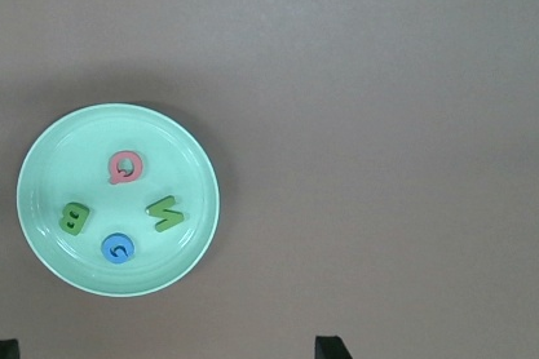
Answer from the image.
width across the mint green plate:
197 mm.
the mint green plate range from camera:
510 mm.
